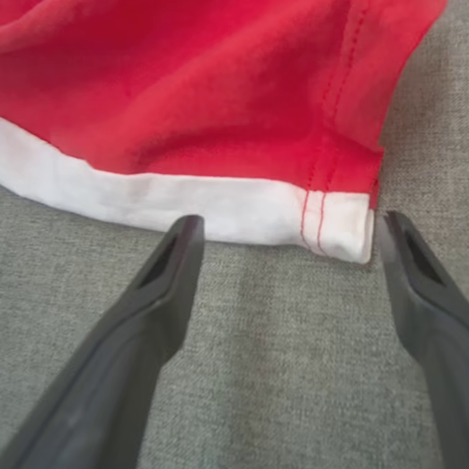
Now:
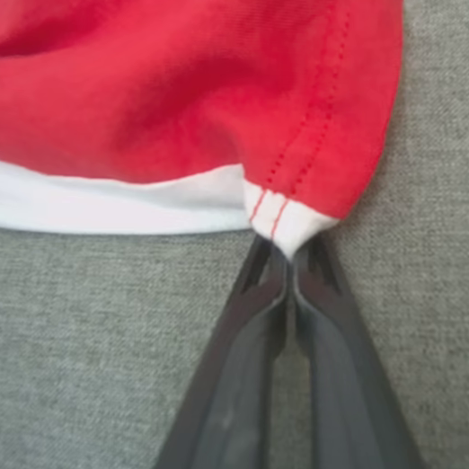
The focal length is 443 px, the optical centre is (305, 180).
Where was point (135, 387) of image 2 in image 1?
[363, 382]
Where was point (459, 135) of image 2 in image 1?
out of view
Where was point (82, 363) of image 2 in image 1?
[308, 359]
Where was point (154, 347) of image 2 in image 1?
[378, 347]
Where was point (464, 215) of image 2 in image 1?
out of view
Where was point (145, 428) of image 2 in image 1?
[376, 418]
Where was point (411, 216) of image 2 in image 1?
out of view
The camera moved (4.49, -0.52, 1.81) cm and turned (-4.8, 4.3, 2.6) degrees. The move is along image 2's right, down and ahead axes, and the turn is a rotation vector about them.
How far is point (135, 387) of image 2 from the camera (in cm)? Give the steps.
Match in image 1: (363, 382)
Lens distortion: small
With the camera's turn undone = (363, 382) rotated by (4.8, -4.3, -2.6) degrees = (336, 335)
Parallax in x = 336 − 135 = 201 px
Pixels from centre = 336 − 305 = 31 px
Depth = (focal length × move right − pixels from centre × move ahead) / parallax = (443 × 4.49 − 31 × 1.81) / 201 = (1989.07 − 56.11) / 201 = 1932.96 / 201 = 9.6 cm
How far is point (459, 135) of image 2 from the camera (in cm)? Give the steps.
Match in image 1: out of view, so can't triangulate
Depth ≈ 10.1 cm
